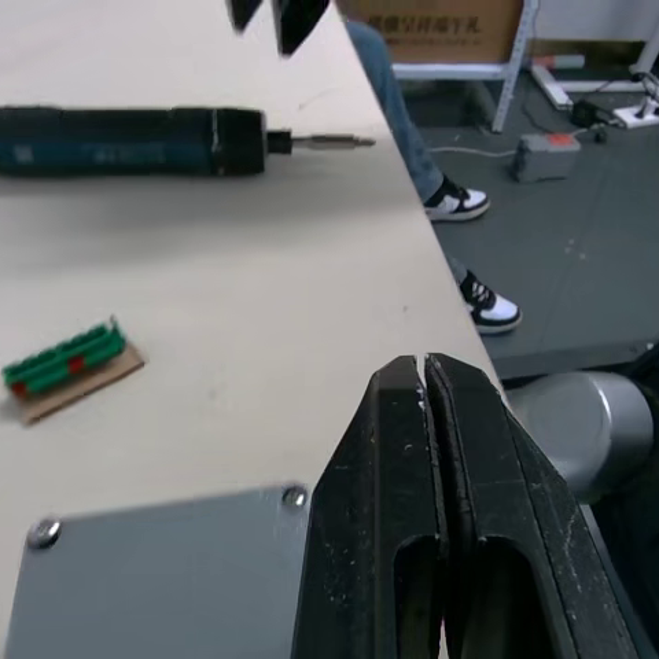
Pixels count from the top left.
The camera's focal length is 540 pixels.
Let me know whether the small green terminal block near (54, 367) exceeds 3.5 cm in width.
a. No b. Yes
a
